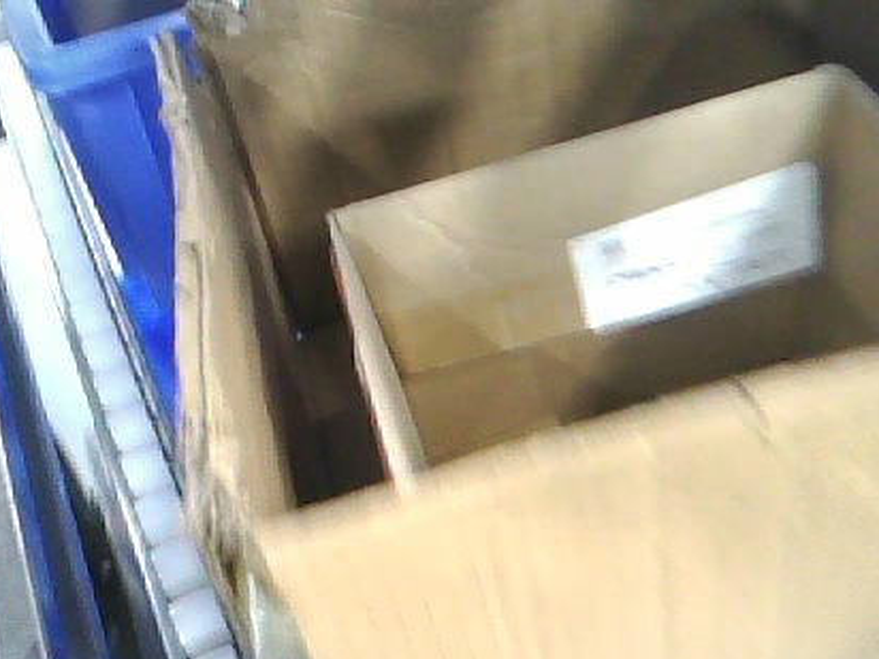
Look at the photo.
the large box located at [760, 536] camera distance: 27 centimeters.
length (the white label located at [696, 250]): 10 centimeters.
